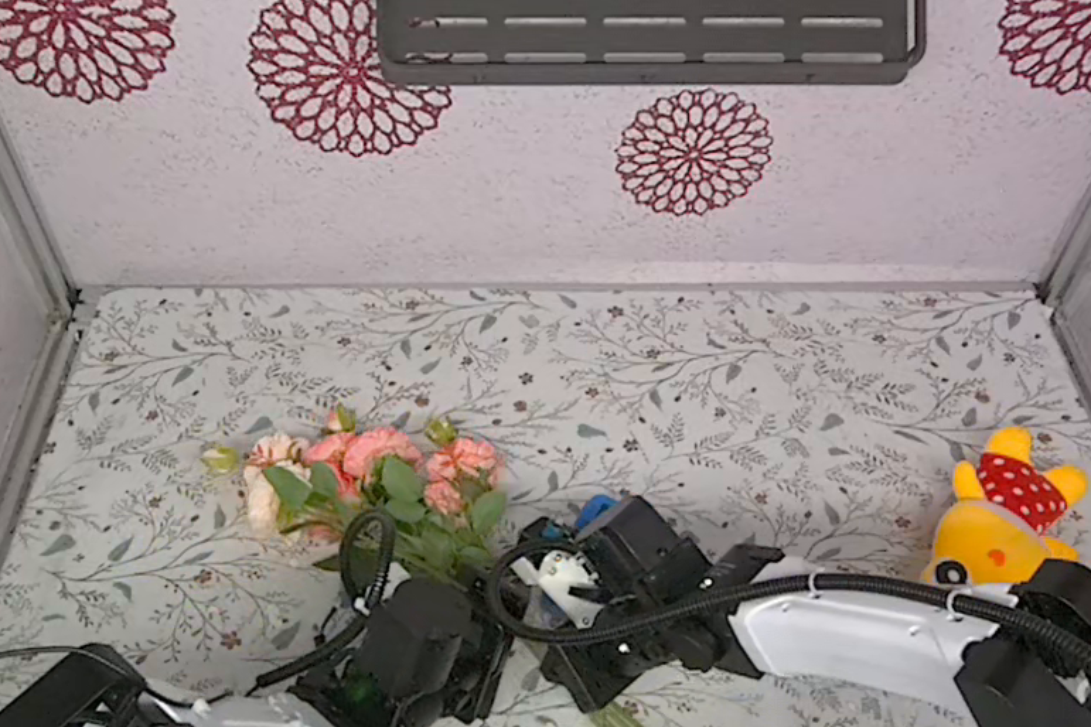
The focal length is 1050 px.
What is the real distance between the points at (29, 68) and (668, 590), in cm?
81.5
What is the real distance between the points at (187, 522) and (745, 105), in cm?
71.2
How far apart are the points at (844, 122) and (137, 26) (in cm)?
72.3
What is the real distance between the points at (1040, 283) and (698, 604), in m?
0.825
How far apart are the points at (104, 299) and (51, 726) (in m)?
0.845
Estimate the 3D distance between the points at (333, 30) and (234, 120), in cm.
15.4
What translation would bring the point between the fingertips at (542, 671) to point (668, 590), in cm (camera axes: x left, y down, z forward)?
-8.3, -10.3, -17.6
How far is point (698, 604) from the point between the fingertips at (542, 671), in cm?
26.8
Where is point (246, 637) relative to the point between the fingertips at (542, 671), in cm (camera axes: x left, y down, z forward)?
26.9, -1.7, 5.2
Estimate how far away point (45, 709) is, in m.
0.492
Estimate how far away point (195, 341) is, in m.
1.189
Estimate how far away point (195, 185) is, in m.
1.160
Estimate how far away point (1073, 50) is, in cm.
105.2
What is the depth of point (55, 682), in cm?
50.0
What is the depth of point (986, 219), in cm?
121.6
